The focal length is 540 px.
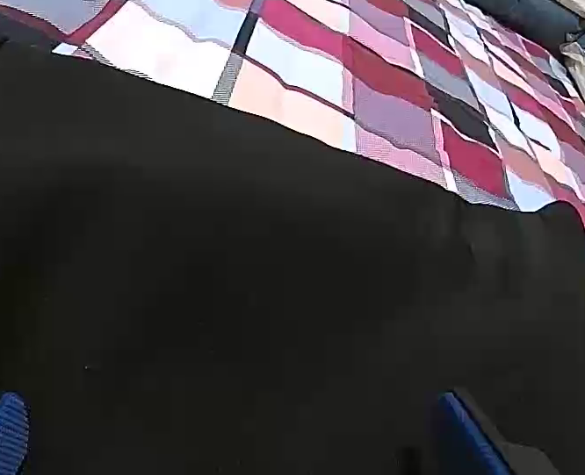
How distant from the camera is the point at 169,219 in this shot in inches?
5.19

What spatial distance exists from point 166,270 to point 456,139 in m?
0.274

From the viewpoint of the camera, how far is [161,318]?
122 millimetres

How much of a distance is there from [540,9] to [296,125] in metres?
0.786

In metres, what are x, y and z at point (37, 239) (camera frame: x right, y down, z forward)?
(-0.057, 0.000, 0.112)

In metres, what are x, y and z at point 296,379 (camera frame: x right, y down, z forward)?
(0.001, 0.035, 0.131)

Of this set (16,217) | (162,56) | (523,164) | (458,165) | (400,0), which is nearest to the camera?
(16,217)

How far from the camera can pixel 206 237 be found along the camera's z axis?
0.443 ft

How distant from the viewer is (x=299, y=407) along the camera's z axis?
0.127 meters

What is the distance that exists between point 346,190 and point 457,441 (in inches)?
3.81

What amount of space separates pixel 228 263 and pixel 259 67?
16.8cm

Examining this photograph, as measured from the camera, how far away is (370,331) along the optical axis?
151 mm

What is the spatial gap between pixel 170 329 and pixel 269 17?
10.33 inches

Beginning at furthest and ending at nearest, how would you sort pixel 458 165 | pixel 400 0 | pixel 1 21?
pixel 400 0
pixel 458 165
pixel 1 21

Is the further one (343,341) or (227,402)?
(343,341)

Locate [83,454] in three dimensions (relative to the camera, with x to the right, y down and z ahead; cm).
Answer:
(-4.2, 4.5, 9.8)

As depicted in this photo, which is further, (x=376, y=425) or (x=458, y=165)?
(x=458, y=165)

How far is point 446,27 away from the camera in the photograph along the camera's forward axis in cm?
57.0

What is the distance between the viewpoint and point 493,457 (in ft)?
0.275

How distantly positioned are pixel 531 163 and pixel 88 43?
14.21 inches

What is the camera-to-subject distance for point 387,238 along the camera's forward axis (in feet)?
0.566

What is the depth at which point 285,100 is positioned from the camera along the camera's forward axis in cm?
26.4
